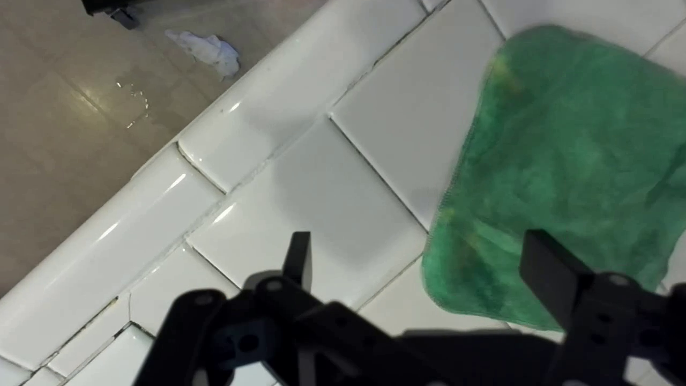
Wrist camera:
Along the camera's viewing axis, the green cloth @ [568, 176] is 26.2 centimetres out.
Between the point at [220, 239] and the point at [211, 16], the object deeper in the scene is the point at [211, 16].
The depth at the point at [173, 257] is 23.3 centimetres.
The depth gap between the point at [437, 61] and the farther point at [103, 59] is 82.5 centimetres.
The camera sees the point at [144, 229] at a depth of 22.6 centimetres.
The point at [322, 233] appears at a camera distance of 24.3 centimetres.
